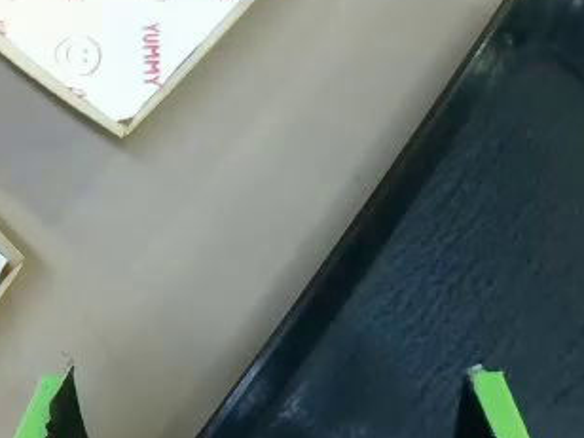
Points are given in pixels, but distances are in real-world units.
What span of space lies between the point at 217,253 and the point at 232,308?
0.021m

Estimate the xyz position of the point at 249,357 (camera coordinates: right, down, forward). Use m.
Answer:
(-0.015, 0.051, 0.250)

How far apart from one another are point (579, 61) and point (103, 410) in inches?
9.77

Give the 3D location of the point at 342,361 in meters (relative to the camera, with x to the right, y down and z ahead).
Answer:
(0.019, 0.052, 0.251)

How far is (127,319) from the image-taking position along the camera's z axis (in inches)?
9.62

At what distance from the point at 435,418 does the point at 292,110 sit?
0.131m

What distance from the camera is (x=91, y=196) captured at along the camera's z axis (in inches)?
9.76

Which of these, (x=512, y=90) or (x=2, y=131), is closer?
(x=2, y=131)

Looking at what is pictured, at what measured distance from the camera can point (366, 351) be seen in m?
0.253

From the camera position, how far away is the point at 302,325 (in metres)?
0.240

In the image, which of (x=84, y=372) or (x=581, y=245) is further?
(x=581, y=245)

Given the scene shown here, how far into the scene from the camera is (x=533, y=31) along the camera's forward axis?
28.2 cm

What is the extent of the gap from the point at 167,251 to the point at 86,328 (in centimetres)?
4.2

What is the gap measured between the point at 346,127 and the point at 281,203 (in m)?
0.040

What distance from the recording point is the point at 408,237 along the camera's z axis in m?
0.263

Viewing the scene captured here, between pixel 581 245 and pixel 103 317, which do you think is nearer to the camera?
pixel 103 317

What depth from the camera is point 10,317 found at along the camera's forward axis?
236 mm

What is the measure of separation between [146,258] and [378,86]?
0.375 ft

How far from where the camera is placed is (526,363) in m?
0.264

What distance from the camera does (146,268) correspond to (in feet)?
0.814

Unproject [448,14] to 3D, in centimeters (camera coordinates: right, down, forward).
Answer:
(6.9, -8.8, 28.5)
